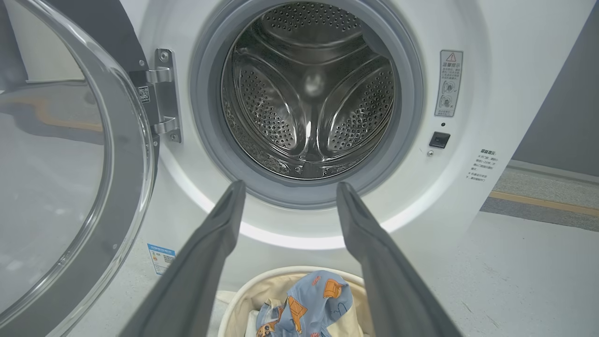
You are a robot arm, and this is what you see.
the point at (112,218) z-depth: 24.6 centimetres
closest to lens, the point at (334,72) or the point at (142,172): The point at (142,172)
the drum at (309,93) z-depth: 64.1 centimetres
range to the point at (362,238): 7.7 centimetres
